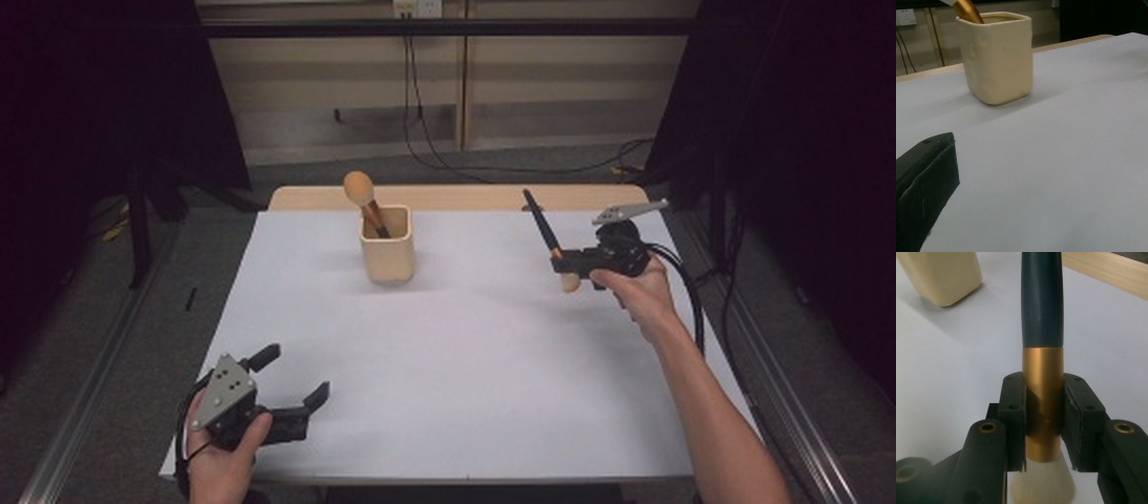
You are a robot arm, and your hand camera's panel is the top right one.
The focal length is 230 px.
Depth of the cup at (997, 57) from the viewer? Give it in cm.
Approximately 28.3 centimetres.
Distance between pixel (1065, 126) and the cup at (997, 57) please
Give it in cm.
Approximately 11.9 centimetres.
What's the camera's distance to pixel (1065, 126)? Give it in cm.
Approximately 27.6 centimetres.
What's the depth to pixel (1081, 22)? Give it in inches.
Approximately 56.2 inches.
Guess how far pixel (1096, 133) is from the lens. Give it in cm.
Approximately 26.1 centimetres.
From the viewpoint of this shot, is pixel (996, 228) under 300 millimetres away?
Yes.
